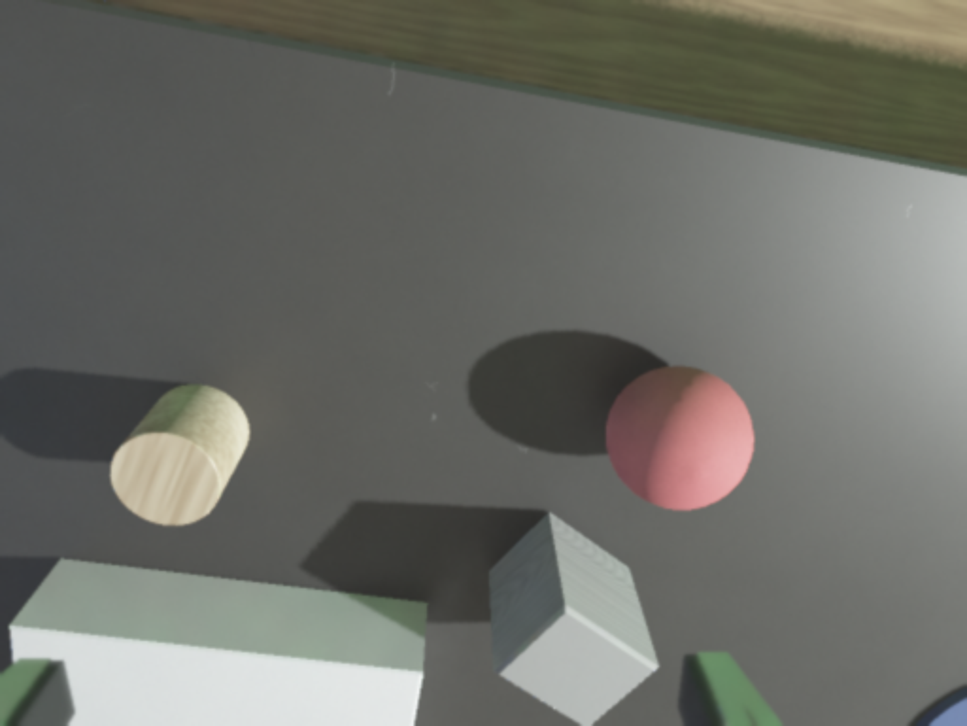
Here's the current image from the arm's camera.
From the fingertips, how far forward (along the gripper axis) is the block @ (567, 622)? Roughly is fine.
roughly 11 cm
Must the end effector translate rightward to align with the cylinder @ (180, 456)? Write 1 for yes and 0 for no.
0
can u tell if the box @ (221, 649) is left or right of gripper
left
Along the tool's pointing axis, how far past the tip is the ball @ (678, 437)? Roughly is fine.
roughly 12 cm
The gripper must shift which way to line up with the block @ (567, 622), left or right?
right
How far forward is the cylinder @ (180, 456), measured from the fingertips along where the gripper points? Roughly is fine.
roughly 13 cm
